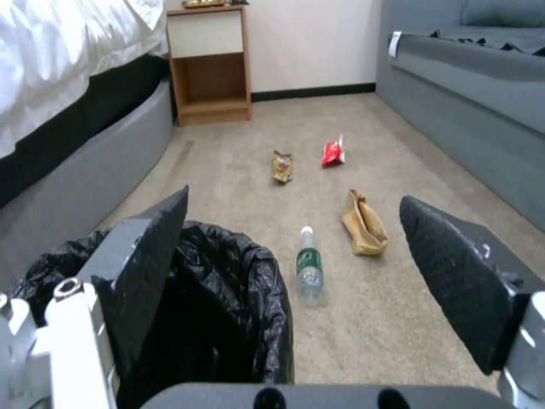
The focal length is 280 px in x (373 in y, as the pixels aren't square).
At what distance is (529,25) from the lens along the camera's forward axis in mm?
1112

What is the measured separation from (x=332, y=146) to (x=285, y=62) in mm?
832

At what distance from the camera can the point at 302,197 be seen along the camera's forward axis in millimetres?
919

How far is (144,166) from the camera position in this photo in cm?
105.8

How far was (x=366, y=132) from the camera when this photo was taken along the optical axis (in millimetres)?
1315

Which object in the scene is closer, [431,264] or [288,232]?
[431,264]

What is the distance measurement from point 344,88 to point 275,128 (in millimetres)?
663

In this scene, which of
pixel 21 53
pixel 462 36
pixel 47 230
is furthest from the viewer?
pixel 462 36

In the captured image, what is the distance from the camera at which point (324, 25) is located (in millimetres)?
1674

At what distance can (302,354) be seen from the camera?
51.0 cm

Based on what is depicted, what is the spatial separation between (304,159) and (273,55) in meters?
0.832

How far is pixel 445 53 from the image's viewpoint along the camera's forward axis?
1.015 metres

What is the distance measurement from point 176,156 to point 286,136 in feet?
1.699

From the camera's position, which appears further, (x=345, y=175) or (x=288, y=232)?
(x=345, y=175)

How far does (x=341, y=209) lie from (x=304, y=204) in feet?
0.383

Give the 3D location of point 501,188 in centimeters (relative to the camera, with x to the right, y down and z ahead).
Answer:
(68.8, -3.6, 81.7)

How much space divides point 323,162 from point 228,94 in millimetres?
877

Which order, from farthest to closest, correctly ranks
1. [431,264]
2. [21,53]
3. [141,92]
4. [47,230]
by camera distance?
[141,92], [47,230], [21,53], [431,264]

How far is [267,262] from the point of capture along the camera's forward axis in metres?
0.256

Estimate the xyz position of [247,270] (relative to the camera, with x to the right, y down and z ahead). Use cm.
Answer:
(-2.4, 4.8, 26.9)

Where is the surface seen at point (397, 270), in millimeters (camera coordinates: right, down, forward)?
(299, 118, 656)

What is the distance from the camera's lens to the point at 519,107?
726 mm

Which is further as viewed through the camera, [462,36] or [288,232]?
[462,36]
